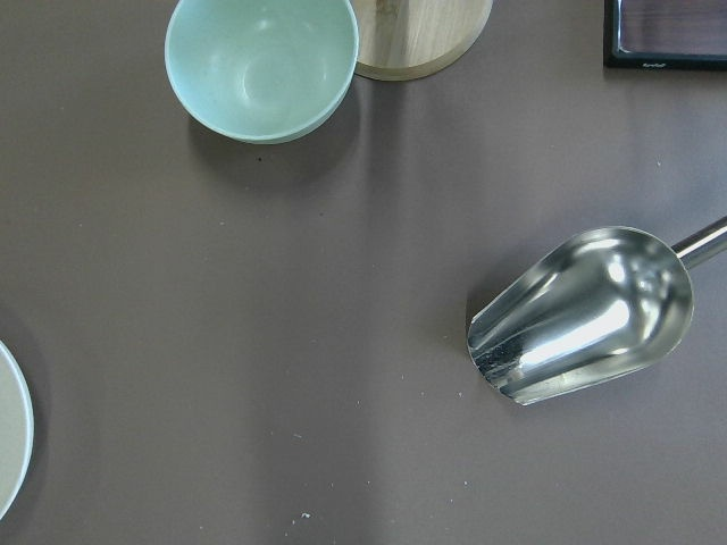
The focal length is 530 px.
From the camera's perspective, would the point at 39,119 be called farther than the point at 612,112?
Yes

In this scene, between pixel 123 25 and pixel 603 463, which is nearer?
pixel 603 463

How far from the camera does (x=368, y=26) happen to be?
40.7cm

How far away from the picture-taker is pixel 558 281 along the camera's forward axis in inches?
14.26

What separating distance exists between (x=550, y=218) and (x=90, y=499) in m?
0.407

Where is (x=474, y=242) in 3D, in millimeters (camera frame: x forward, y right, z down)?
(395, 82, -21)

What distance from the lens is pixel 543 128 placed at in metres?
0.399

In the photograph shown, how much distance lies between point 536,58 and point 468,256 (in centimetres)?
16.2

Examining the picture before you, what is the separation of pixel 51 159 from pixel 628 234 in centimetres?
44.0

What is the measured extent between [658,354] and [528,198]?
140mm

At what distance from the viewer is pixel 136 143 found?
420mm

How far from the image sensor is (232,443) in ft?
1.293

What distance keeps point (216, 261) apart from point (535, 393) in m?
0.255

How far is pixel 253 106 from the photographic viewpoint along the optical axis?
0.404 meters

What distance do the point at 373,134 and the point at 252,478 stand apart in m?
0.276

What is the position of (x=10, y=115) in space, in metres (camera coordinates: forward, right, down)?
(0.430, -0.291, -0.128)

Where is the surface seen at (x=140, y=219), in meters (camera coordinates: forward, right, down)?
(0.414, -0.177, -0.040)

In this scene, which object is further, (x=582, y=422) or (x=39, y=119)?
(x=39, y=119)

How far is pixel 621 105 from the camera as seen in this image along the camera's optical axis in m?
0.396

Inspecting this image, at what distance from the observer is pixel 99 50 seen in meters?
0.429

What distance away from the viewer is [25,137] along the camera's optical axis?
427mm
